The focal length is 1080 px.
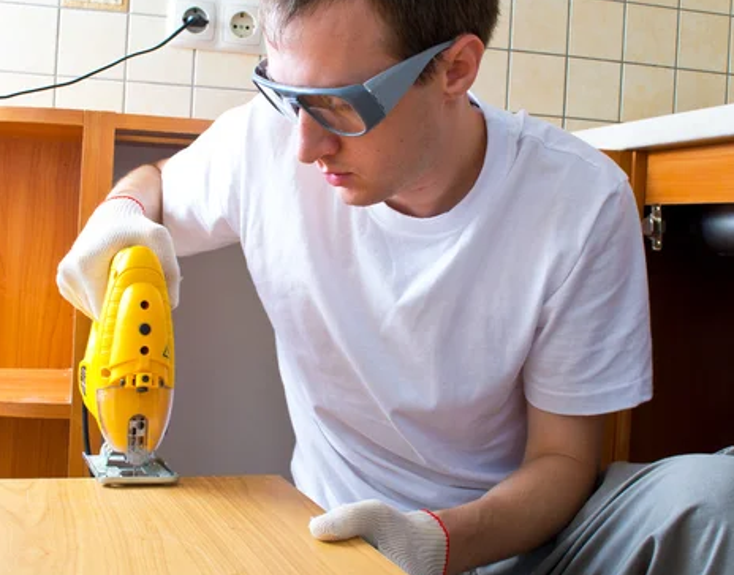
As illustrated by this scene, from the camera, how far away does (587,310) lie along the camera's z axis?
1.15m

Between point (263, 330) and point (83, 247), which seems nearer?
point (83, 247)

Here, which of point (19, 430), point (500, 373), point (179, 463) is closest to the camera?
point (500, 373)

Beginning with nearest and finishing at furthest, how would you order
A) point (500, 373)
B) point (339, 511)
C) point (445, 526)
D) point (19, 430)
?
1. point (339, 511)
2. point (445, 526)
3. point (500, 373)
4. point (19, 430)

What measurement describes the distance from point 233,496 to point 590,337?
1.45 ft

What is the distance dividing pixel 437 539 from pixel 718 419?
1.10 meters

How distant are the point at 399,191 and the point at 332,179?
3.3 inches

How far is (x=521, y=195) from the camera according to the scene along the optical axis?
3.87 feet

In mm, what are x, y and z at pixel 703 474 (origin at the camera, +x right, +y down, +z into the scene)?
(305, 170, 974)

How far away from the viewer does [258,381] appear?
1987mm

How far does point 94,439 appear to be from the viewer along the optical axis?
5.01ft

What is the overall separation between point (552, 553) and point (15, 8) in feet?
5.28

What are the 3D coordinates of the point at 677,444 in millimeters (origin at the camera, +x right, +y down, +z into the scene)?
(537, 272, 1855)

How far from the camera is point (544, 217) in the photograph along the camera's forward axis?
1.17 meters

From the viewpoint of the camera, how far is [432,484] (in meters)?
1.22

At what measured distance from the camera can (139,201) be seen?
4.02 ft

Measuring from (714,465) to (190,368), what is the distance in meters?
1.17

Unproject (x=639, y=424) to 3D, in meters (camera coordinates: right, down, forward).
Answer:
(0.46, 0.23, 1.82)

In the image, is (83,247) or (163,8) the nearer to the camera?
(83,247)

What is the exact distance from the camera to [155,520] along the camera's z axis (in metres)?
0.84

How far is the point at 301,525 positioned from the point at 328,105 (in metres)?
0.39

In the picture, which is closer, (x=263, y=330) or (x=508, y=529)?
(x=508, y=529)

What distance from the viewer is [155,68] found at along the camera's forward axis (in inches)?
87.4
